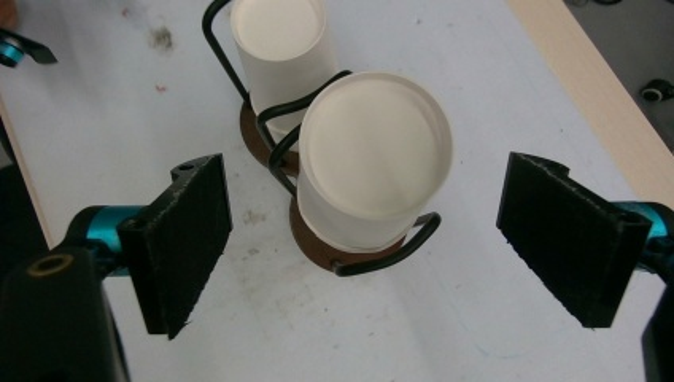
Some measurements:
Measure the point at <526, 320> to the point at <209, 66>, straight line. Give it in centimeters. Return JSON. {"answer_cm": 38.4}
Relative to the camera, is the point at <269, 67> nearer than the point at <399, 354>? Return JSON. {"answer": true}
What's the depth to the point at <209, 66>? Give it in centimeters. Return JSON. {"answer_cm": 34.8}
